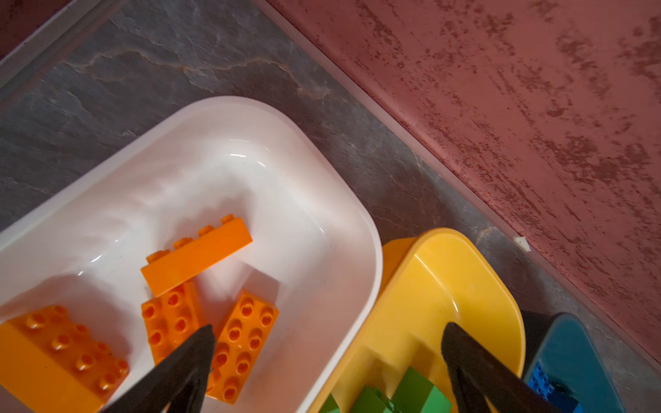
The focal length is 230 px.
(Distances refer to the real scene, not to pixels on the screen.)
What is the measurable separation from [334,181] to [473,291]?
193 mm

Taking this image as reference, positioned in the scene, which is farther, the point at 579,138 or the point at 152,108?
the point at 579,138

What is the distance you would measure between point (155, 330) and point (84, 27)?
207 millimetres

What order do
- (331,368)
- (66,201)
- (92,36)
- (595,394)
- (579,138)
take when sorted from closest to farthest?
(66,201), (331,368), (92,36), (579,138), (595,394)

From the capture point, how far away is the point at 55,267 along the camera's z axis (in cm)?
13.7

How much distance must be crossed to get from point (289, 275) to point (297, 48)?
205mm

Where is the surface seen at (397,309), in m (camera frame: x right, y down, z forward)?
(0.071, 0.101, 0.241)

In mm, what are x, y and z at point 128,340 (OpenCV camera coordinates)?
(-136, 86, 158)

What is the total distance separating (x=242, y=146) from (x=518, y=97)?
0.240m

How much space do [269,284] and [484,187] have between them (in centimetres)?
30.4

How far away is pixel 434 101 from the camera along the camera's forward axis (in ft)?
0.814

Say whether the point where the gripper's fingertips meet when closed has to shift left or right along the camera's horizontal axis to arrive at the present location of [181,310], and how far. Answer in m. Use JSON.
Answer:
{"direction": "left", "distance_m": 0.097}

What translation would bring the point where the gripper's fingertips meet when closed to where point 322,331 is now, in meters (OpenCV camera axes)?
(-0.003, 0.034, 0.073)

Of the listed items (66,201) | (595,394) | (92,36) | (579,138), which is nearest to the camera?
(66,201)

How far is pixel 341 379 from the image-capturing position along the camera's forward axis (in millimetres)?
211

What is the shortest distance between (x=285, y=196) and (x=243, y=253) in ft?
0.184

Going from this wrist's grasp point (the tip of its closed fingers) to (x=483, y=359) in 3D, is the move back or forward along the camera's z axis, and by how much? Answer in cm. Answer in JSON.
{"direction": "back", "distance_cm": 2.2}

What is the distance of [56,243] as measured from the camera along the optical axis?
12.1cm

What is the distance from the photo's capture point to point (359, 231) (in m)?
0.173

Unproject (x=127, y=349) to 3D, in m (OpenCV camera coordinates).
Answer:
(-0.136, 0.092, 0.157)

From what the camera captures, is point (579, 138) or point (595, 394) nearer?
point (579, 138)

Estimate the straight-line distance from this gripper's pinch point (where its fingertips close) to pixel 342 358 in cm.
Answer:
6.7

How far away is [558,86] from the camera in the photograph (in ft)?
0.594

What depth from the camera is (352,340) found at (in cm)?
15.1

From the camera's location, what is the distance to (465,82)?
0.214 m

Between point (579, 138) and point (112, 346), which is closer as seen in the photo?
point (112, 346)

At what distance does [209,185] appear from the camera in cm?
18.5
